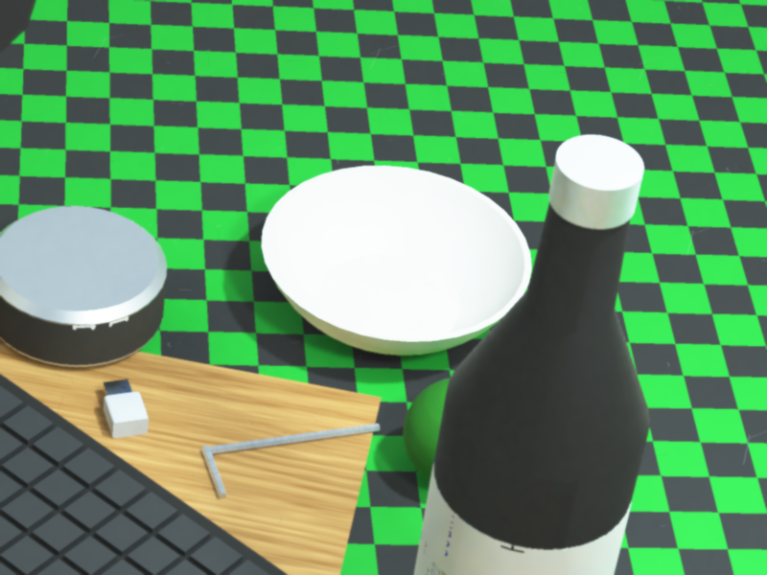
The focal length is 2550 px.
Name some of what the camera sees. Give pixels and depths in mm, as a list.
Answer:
- bowl (395, 259): 1278 mm
- hex key (272, 443): 1170 mm

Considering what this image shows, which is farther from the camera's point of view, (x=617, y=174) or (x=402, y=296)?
(x=402, y=296)

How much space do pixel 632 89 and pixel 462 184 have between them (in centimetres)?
18.2

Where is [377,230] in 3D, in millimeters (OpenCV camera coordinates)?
(-3, -29, 1282)

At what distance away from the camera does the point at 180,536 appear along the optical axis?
3.608 ft

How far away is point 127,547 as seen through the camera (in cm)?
109.1

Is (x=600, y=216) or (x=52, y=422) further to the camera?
(x=52, y=422)

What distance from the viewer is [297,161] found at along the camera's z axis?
1336mm

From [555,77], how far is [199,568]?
442 mm

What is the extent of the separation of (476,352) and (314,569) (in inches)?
8.80

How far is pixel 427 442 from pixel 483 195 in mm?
231

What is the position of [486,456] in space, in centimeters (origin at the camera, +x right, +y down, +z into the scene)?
(3.7, 6.1, 91.4)

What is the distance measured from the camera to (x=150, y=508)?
1.110 meters

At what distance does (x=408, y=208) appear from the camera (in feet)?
4.211

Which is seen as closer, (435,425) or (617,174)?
(617,174)

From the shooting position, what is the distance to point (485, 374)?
3.001 feet

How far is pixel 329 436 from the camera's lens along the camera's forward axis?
1178mm

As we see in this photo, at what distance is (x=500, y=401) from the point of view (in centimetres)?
90.8
